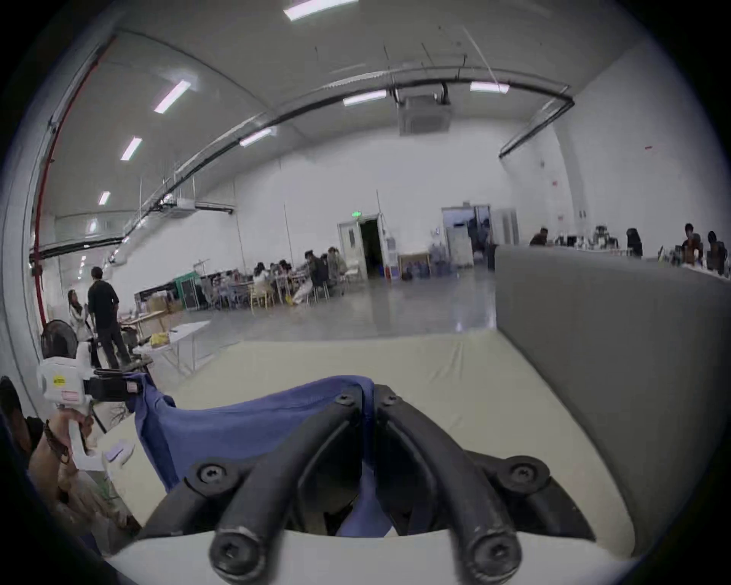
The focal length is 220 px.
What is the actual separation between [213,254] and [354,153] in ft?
24.794

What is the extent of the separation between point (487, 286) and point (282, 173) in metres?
7.790

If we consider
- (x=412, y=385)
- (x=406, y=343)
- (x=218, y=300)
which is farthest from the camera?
(x=218, y=300)

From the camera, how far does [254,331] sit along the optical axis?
371.3 centimetres

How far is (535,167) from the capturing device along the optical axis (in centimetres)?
516.0

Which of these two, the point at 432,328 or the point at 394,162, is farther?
the point at 394,162

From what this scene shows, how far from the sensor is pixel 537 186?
5.323m

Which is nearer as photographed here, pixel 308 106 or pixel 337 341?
pixel 337 341

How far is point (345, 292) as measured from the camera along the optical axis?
586.9 centimetres

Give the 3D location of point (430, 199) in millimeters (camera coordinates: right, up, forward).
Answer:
(2083, 2984, 6349)

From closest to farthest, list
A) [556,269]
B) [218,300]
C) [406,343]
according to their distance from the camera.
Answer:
[556,269], [406,343], [218,300]

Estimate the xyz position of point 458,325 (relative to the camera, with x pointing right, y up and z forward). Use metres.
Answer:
(1.309, -0.466, 2.844)

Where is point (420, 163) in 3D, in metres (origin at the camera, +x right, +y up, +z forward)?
(1.792, 4.220, 6.106)

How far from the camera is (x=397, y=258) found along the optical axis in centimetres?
676.1

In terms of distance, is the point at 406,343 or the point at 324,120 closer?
the point at 406,343

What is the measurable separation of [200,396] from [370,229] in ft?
22.820

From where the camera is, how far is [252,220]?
764.7 cm

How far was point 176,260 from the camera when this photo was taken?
357.31 inches

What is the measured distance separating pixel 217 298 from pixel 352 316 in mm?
5185

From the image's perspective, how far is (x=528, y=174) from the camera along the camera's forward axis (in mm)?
5315

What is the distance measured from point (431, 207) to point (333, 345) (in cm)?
632.1

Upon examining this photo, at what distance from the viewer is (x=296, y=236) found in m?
7.467

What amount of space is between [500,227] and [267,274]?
680.8cm
